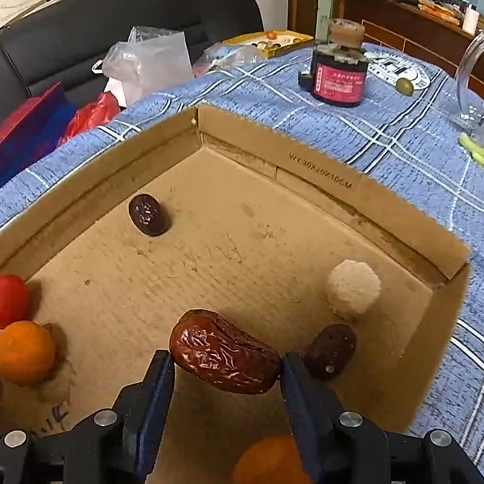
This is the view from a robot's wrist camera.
Input: Keeping the wrinkled red date where it is, which way must the small orange seen at (x=25, y=345) be moved to reach it, right or left?
Output: Right
Input: Seen from the wrist camera, is moving the wrinkled red date toward the red tomato seen at (x=5, y=297) a move to the right or to the left?
Output: Left
Input: is the wrinkled red date less than 1cm across
Output: No
